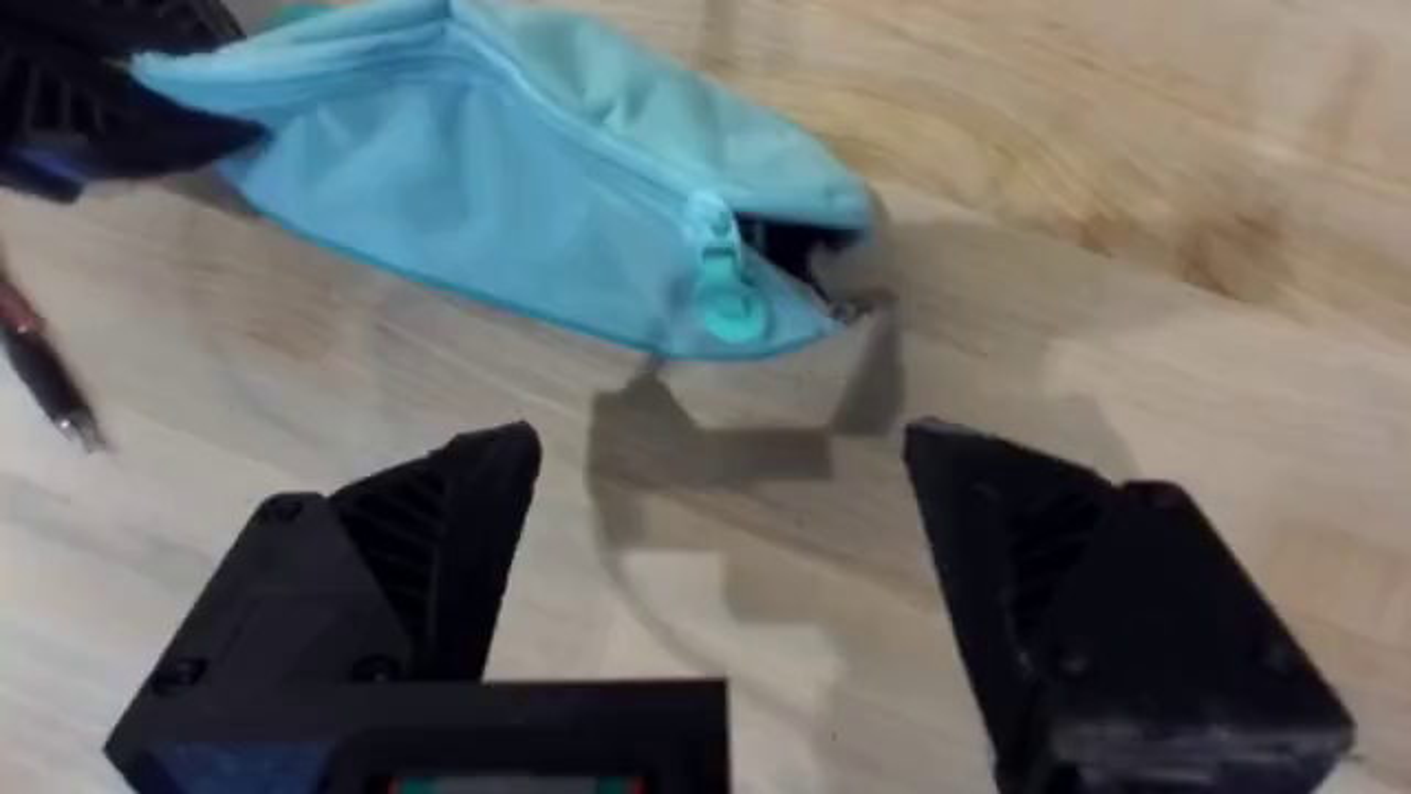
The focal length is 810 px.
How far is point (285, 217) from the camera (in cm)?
27.1
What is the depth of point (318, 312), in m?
0.314
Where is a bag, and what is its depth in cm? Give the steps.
Pixel: (497, 153)
Edge pixels: (209, 53), (811, 249)
Size in pixels = sqrt((811 - 209)^2 + (249 - 53)^2) = 633 px
Real size ≈ 17.3 cm
Depth = focal length * real size / size in pixels = 810 * 17.3 / 633 = 22.1 cm
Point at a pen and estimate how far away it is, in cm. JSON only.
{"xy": [31, 353], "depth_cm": 32.5}
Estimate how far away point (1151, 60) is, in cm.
26.6
